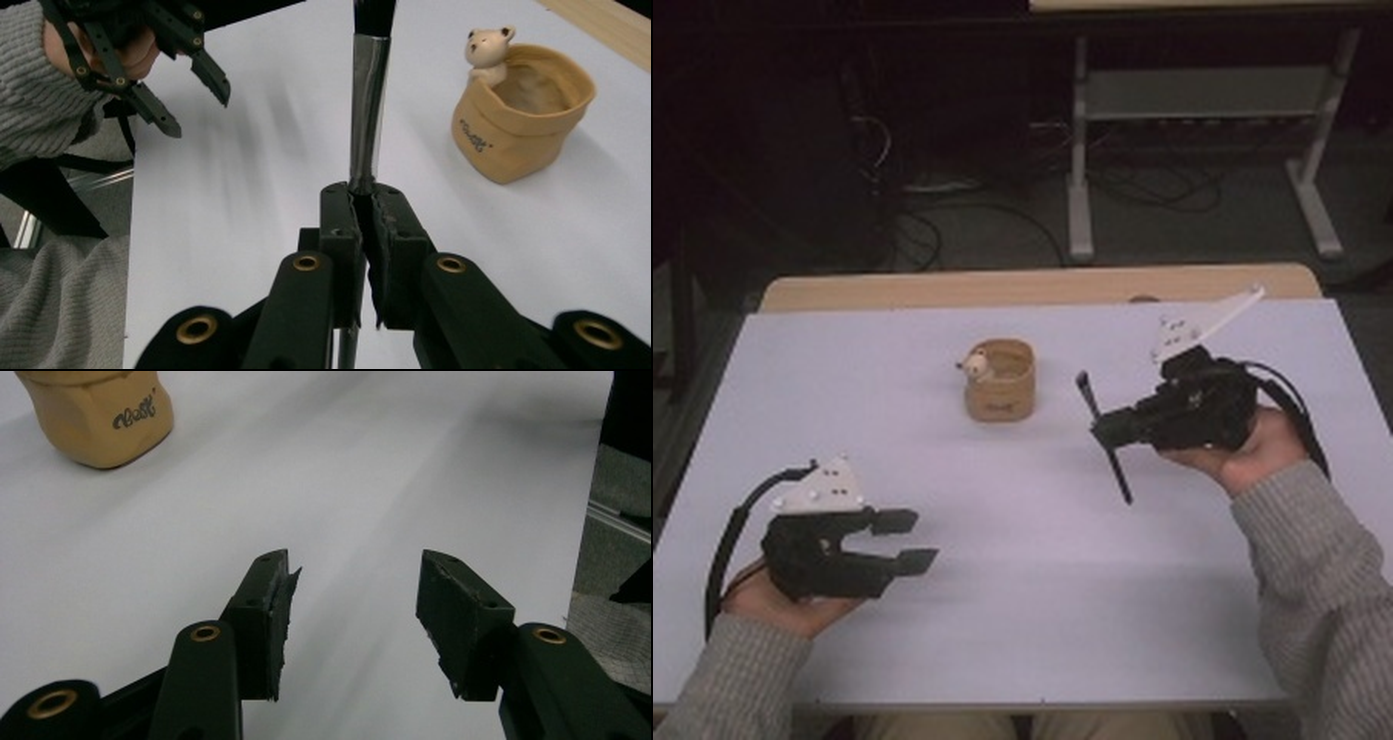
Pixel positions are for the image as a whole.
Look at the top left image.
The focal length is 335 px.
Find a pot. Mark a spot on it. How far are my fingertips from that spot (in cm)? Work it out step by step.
Where the fingertips would meet: at (351, 203), depth ≈ 11.2 cm
Pot: at (522, 115), depth ≈ 21.1 cm
Ahead = object depth − fingertip depth = 21.1 − 11.2 = 9.9 cm
Right of the fingertips ≈ 11.7 cm
Down from the fingertips ≈ -5.0 cm
Distance = √(ahead² + right² + down²) = √(9.9² + 11.7² + (-5.0)²) = 16.1 cm
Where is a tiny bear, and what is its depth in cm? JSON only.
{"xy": [487, 51], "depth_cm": 21.9}
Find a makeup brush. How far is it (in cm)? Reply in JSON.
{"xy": [369, 108], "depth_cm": 8.3}
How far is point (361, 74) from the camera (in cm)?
7.9
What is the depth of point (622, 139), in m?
0.275
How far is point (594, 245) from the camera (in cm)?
23.1
